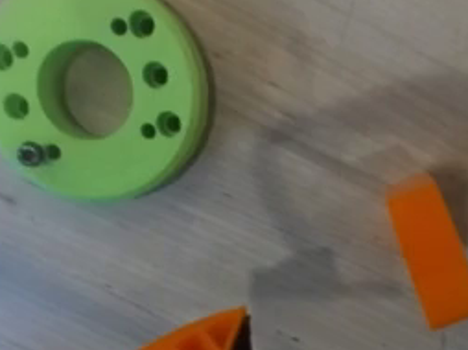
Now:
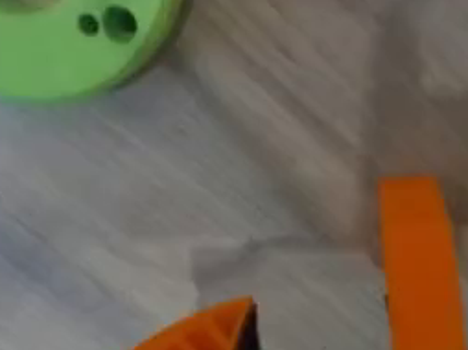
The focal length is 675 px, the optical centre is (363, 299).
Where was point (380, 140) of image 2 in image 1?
[378, 158]
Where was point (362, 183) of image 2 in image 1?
[374, 195]
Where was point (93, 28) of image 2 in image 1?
[151, 132]
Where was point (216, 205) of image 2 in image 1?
[268, 245]
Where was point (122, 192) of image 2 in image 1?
[197, 255]
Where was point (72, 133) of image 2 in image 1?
[153, 220]
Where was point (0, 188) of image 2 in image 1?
[110, 278]
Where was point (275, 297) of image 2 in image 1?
[333, 309]
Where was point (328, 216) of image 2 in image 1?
[356, 229]
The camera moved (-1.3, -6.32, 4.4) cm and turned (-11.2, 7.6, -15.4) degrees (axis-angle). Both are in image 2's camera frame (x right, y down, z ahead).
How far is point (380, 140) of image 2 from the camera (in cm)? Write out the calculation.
In image 1: (378, 158)
Lens distortion: small
With the camera's turn undone = (378, 158) rotated by (11.2, -7.6, 15.4) degrees = (345, 11)
Shift in y = 11 - 140 = -129 px
Pixels from centre = 11 - 299 = -288 px
Depth = (focal length * move down - pixels from centre * move ahead) / shift = (675 * (-6.32) - (-288) * 4.4) / (-129) = (-4266 - (-1267.2)) / (-129) = -2998.8 / (-129) = 23.2 cm
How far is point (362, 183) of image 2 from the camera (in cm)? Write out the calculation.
In image 1: (374, 195)
Lens distortion: small
With the camera's turn undone = (374, 195) rotated by (11.2, -7.6, 15.4) degrees = (330, 49)
Shift in y = 49 - 183 = -134 px
Pixels from centre = 49 - 299 = -250 px
Depth = (focal length * move down - pixels from centre * move ahead) / shift = (675 * (-6.32) - (-250) * 4.4) / (-134) = (-4266 - (-1100)) / (-134) = -3166 / (-134) = 23.6 cm
